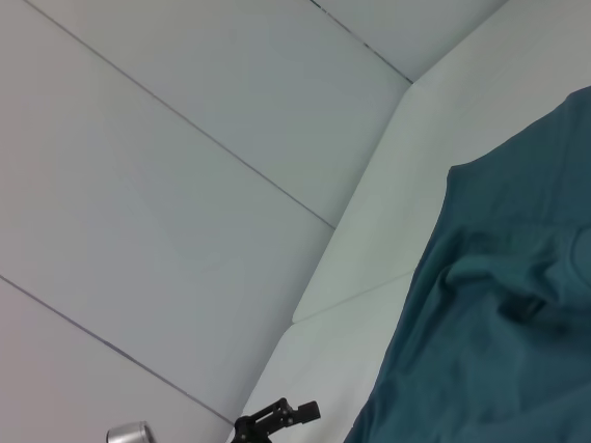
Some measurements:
Input: Compared with the spot at column 274, row 4, is the spot at column 509, row 73 farther from the camera?
1: Yes
2: No
Output: 2: No
Input: In this picture, how far from the camera is the spot at column 54, row 249?
1: 885.1 centimetres
2: 419.9 centimetres
3: 199.3 centimetres
4: 94.5 centimetres
Output: 4: 94.5 centimetres
Input: What's the camera's distance to the spot at column 105, row 148?
1: 154.6 centimetres
2: 101.9 centimetres
Output: 2: 101.9 centimetres
Input: Tell me how far into the scene the spot at column 211, row 25 sits, measured from the camera.
1: 236.3 centimetres
2: 989.6 centimetres
3: 115.5 centimetres
4: 483.6 centimetres
Output: 3: 115.5 centimetres
